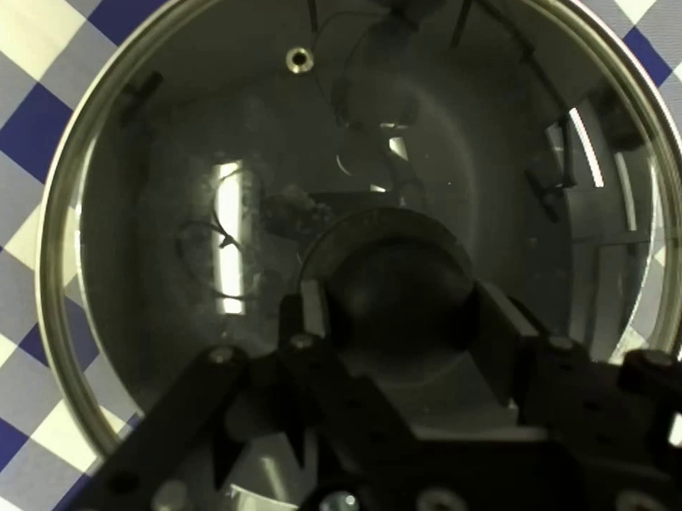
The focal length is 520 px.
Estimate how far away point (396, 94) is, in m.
0.213
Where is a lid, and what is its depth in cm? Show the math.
Position in the image: (278, 116)
Edges: (40, 245), (676, 134)
Size in the image = sqrt((676 - 40)^2 + (245 - 134)^2) = 646 px
Real size: about 24.4 cm
Distance from the camera = focal length * real size / size in the image = 520 * 24.4 / 646 = 19.6 cm
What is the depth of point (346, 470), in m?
0.087
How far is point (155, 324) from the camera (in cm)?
21.7
